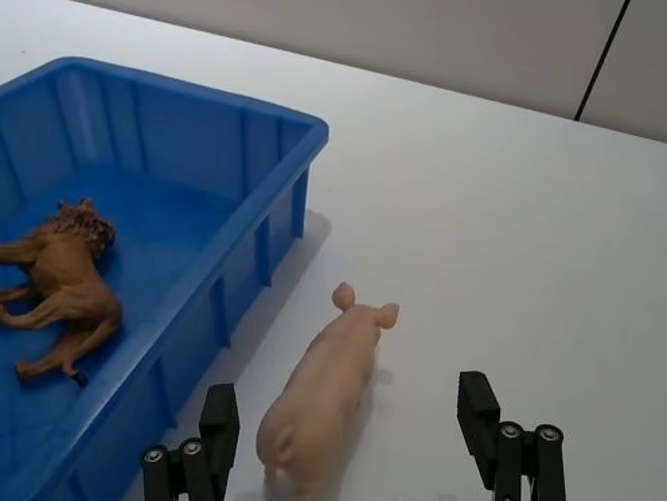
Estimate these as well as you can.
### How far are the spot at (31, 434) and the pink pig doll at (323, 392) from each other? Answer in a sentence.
distance from the spot at (31, 434) to the pink pig doll at (323, 392) is roughly 5.0 in

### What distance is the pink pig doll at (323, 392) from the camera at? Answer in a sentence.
The pink pig doll at (323, 392) appears at a camera distance of 7.6 in.

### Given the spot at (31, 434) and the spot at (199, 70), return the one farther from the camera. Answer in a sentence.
Between the spot at (31, 434) and the spot at (199, 70), the object deeper in the scene is the spot at (199, 70).

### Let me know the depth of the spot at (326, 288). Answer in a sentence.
Seen from the camera, the spot at (326, 288) lies at a depth of 11.9 in.

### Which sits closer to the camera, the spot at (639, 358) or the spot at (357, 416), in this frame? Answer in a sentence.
For the spot at (639, 358) versus the spot at (357, 416), closer to the camera is the spot at (357, 416).

